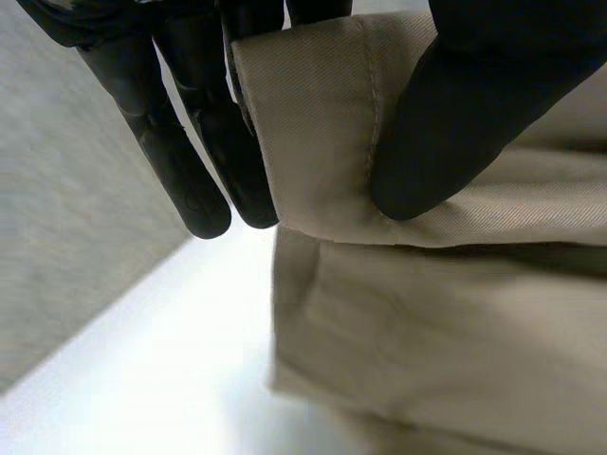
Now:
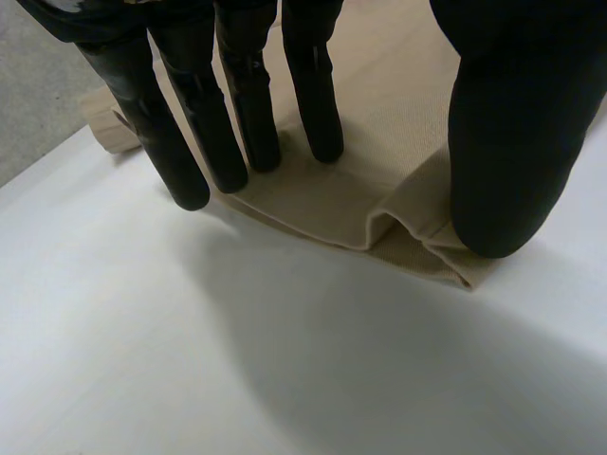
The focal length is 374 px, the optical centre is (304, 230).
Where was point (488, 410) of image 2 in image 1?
out of view
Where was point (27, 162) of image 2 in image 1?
[58, 344]
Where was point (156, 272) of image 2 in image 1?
out of view
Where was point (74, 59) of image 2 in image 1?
[113, 239]
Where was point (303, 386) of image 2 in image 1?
out of view
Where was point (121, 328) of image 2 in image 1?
out of view
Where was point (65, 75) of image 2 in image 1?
[104, 254]
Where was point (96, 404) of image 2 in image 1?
out of view
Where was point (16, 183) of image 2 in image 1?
[46, 374]
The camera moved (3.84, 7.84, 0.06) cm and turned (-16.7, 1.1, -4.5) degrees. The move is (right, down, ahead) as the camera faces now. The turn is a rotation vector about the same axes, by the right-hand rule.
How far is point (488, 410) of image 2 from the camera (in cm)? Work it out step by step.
Same point in image 1: out of view, so can't triangulate
Depth by eye ≈ 16.5 cm
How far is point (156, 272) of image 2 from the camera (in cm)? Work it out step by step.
Same point in image 1: out of view, so can't triangulate
Depth by eye ≈ 28.9 cm
